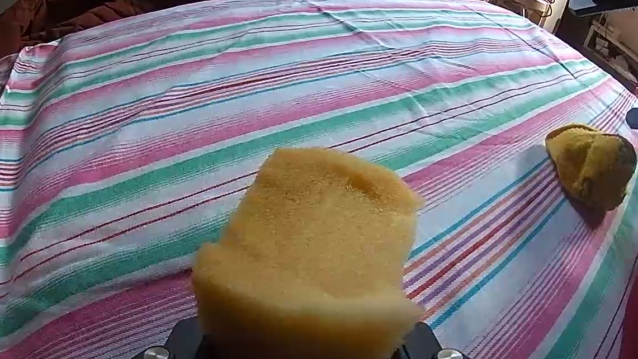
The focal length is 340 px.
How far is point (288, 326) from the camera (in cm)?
7.2
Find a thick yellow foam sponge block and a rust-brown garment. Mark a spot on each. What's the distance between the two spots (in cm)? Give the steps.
Thick yellow foam sponge block: pixel (305, 307), depth ≈ 7.3 cm
Rust-brown garment: pixel (44, 14), depth ≈ 37.2 cm
Gap in the image plane ≈ 52.0 cm
Depth gap = 37.2 - 7.3 = 29.9 cm
Distance = √(gap in the image plane² + depth gap²) = √(52.0² + 29.9²) = 60.0 cm
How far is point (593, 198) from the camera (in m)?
0.163
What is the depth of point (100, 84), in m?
0.218
